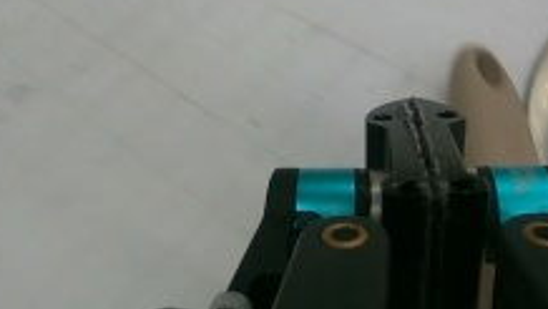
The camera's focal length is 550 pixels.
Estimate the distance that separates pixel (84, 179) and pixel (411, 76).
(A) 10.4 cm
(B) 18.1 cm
(A) 10.4 cm
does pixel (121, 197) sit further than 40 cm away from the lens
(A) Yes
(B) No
(B) No
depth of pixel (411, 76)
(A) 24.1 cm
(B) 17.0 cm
(B) 17.0 cm
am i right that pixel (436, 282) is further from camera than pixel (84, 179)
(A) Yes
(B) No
(B) No
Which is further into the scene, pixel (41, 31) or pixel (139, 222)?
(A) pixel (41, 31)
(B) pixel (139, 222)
(A) pixel (41, 31)
